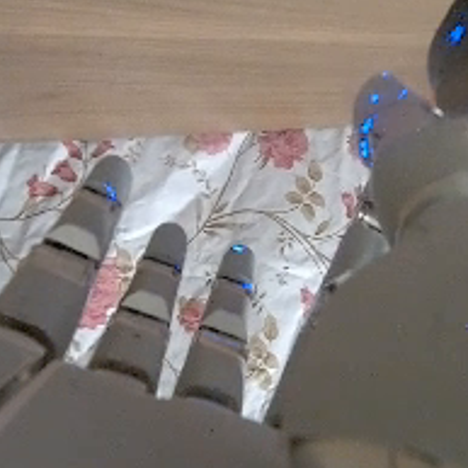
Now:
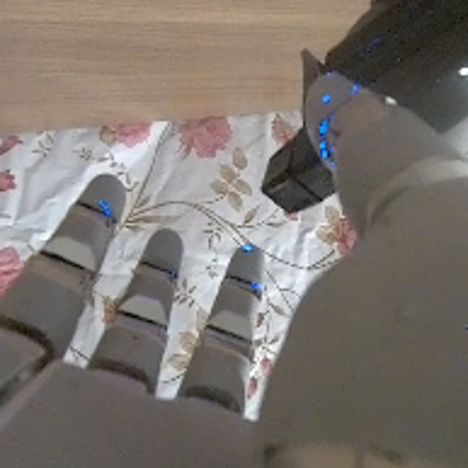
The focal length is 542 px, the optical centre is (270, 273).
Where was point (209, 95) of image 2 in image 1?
[289, 109]
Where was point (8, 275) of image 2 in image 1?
hidden
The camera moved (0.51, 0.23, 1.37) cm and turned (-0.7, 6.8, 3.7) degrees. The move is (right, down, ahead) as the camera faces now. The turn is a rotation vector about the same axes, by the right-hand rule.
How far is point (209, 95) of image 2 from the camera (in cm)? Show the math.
Match in image 1: (289, 109)
Lens distortion: small, but non-square pixels can throw off triangulation
Estimated depth ≈ 56.6 cm
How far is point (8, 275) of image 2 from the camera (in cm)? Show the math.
Match in image 1: hidden, so can't triangulate
Estimated depth ≈ 49.8 cm
